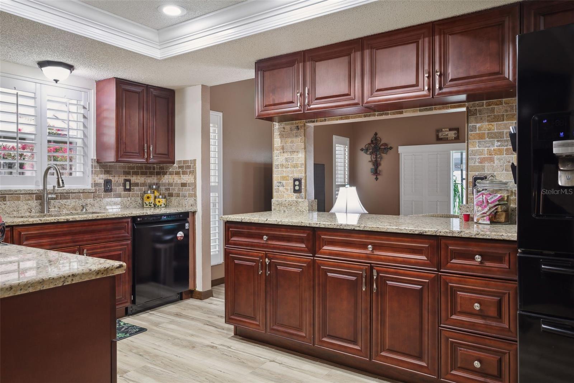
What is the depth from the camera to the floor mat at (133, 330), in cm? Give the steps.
Edge pixels: (116, 329), (147, 329)
Physical size across the view ≈ 25.2 cm
Apparent size = 147 - 116 = 31 px
Focal length ≈ 400 px
Distance = focal length · physical size / apparent size = 400 · 25.2 / 31 = 325.2 cm
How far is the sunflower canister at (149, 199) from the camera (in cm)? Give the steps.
Edge pixels: (148, 190), (148, 207)
Physical size across the view ≈ 18.8 cm
Apparent size = 207 - 190 = 17 px
Distance = focal length · physical size / apparent size = 400 · 18.8 / 17 = 442.4 cm
